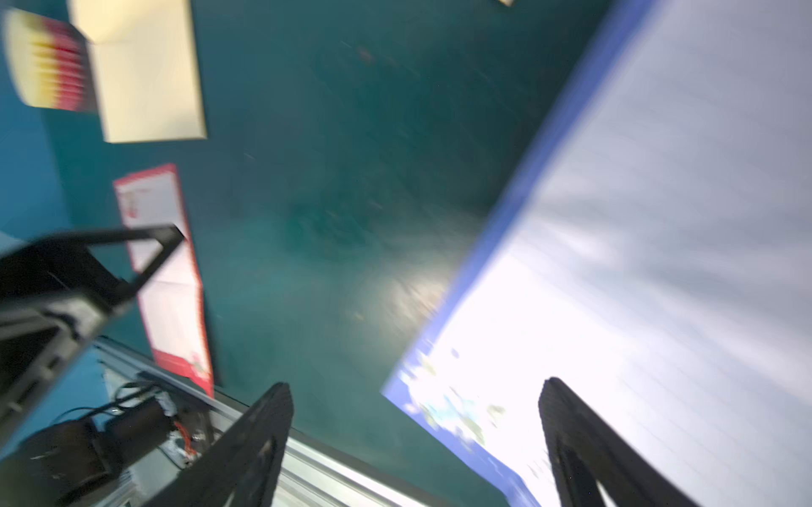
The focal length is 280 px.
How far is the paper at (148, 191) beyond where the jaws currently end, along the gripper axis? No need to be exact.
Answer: 0.24 metres.
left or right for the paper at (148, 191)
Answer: Left.
